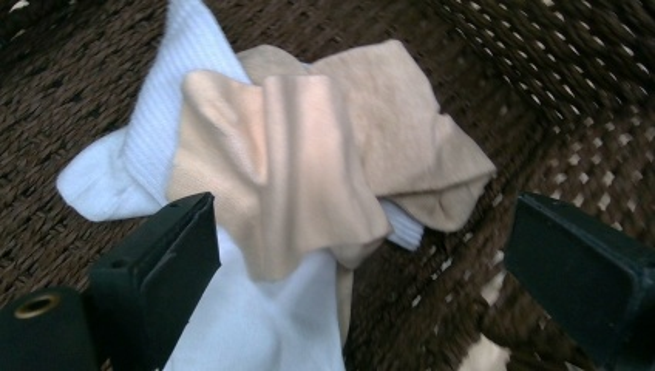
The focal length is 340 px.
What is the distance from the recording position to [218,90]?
5.31 inches

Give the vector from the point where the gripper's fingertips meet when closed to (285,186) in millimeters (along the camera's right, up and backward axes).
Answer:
(-27, 7, -25)

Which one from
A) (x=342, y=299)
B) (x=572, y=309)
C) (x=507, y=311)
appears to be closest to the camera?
(x=572, y=309)

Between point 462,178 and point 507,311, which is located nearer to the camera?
point 507,311

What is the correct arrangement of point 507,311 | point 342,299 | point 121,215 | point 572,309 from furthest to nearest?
point 342,299 → point 121,215 → point 507,311 → point 572,309

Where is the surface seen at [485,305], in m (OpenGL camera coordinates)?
(0.066, -0.050, -0.139)

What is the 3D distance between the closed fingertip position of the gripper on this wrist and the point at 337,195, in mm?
37

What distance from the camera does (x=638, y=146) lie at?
14.5 centimetres

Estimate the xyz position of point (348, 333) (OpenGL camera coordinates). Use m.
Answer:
(0.011, -0.081, -0.184)

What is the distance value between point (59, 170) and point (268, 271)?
0.12 meters

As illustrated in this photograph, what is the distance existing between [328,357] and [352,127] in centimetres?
11.8

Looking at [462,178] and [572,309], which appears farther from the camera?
[462,178]

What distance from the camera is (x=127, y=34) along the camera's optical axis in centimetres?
17.9

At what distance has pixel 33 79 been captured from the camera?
0.547 ft

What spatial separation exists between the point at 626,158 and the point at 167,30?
8.42 inches

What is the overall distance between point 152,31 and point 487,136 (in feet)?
0.69

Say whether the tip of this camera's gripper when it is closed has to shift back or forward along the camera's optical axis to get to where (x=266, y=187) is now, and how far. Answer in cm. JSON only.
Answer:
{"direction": "forward", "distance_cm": 2.8}

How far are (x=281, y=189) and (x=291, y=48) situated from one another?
0.10 meters

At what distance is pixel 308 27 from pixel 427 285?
6.58 inches

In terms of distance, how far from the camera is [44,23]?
17.2 centimetres

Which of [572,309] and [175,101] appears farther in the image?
[175,101]

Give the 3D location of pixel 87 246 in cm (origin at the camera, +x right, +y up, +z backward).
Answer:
(-11.8, -3.0, -16.3)

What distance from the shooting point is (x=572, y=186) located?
15.7 cm

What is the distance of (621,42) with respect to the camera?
15.7 centimetres

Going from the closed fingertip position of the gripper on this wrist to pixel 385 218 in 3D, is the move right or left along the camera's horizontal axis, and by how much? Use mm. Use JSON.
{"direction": "right", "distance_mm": 19}

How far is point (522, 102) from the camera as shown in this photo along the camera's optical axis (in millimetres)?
223

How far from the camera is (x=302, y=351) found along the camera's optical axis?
0.16 meters
